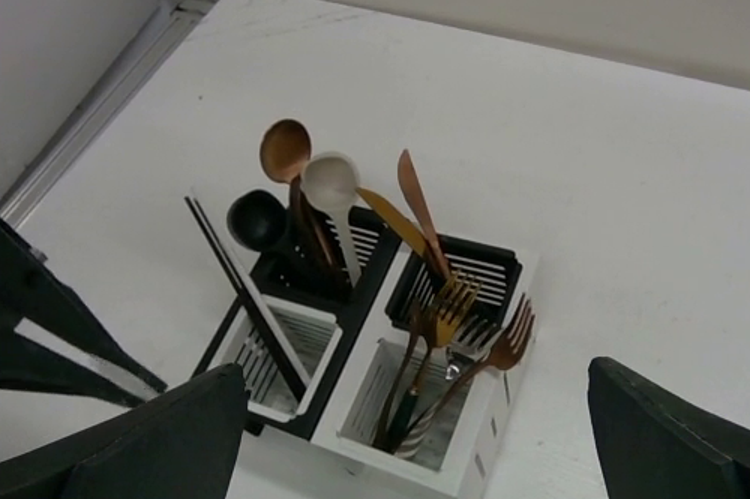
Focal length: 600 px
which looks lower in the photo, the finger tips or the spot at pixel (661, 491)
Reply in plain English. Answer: In the photo, the spot at pixel (661, 491) appears lower than the finger tips.
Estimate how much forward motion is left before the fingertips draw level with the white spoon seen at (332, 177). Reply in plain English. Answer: To be level with the white spoon seen at (332, 177), the gripper must still advance 28.8 cm.
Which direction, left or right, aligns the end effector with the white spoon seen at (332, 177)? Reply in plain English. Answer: To reach the white spoon seen at (332, 177), the hand has to go left.
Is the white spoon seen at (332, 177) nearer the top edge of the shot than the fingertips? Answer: Yes.
